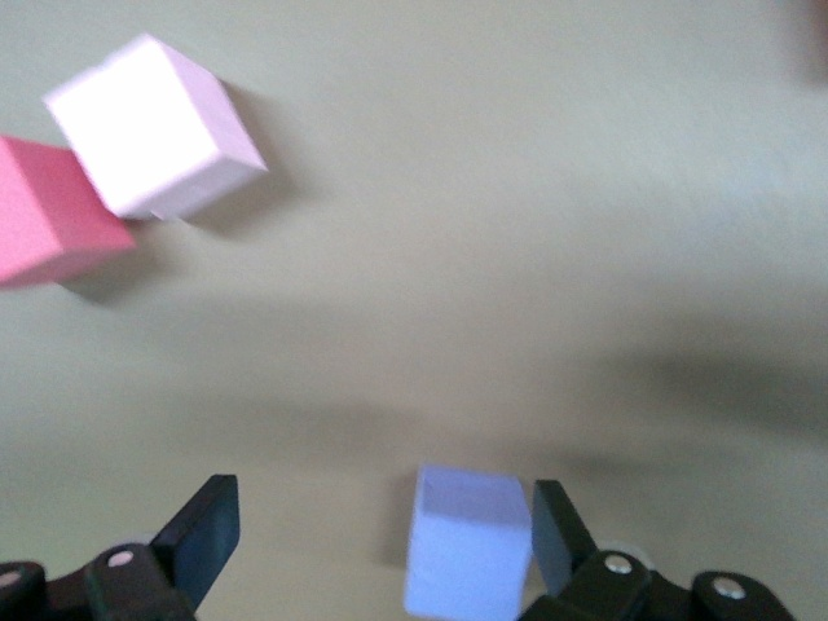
alignment offset from the gripper axis to the sky-blue block located at (470, 546) - Right by 1.4 inches, down by 2.4 inches.
approach-axis distance from fingertips to the sky-blue block located at (470, 546) - 3.1 inches.
left-right and up-down from the gripper axis to the pale pink block located at (150, 123) - Left by 4.4 inches, up by 5.7 inches.
end effector approach offset of the pale pink block located at (150, 123) - 3.0 inches.
